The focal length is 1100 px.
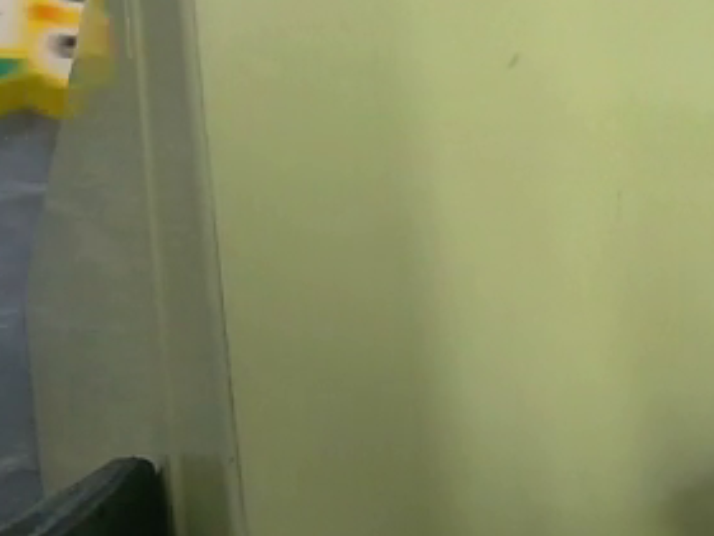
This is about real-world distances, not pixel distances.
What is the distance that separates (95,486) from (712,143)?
0.297 feet

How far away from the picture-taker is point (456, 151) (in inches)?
5.25

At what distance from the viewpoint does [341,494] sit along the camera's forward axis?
0.12m

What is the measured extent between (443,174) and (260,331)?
1.18 inches

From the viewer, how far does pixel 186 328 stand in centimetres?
12.7

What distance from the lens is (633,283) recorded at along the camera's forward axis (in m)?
0.14

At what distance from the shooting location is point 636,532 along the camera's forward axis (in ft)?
0.43

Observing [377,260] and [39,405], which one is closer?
[377,260]

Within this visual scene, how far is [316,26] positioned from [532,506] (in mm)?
61

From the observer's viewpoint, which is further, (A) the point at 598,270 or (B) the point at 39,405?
(B) the point at 39,405

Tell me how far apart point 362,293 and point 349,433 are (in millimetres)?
16

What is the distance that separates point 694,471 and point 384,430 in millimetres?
42

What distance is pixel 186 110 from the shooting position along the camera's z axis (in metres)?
0.12

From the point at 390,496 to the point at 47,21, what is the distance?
9.51 inches

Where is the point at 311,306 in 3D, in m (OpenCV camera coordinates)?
(-0.005, 0.004, 0.123)

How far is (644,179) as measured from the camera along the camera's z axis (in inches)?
5.58

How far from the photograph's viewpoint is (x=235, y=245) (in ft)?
0.40

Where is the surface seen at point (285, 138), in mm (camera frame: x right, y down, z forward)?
(-7, -14, 127)

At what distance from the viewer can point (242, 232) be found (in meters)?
0.12

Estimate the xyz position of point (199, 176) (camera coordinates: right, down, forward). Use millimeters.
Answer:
(-16, -10, 123)
